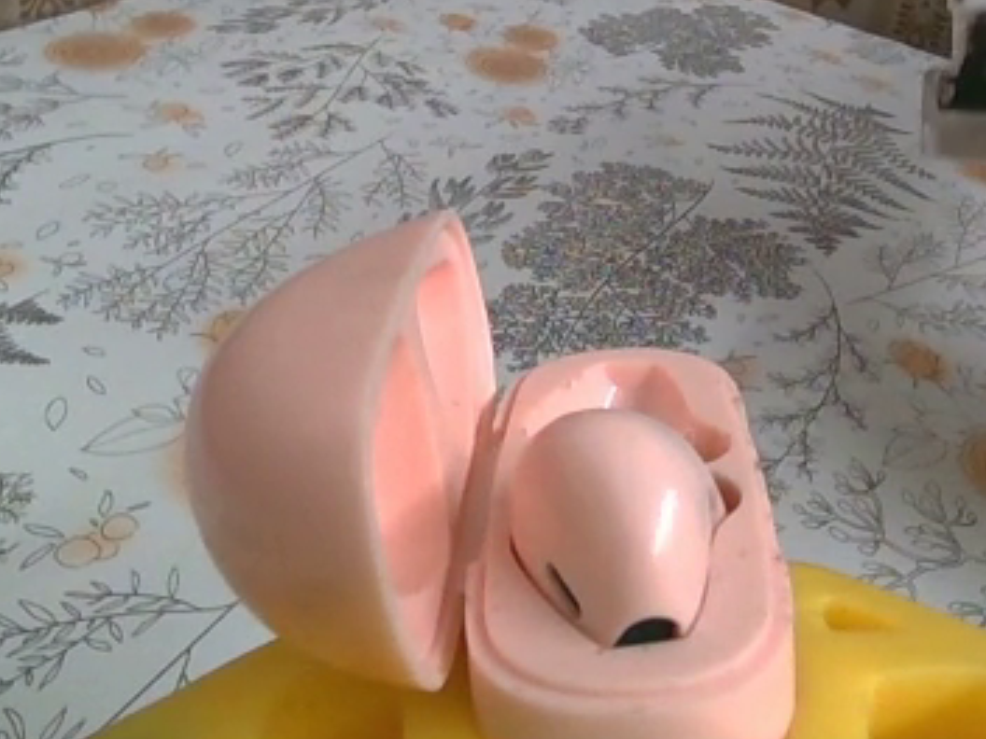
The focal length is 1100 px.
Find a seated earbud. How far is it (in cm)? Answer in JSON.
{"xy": [612, 558], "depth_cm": 6.2}
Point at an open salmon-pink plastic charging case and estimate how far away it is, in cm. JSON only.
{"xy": [466, 516], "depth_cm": 7.5}
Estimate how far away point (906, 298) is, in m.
0.40
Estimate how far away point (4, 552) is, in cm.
24.8
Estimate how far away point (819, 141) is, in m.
0.51
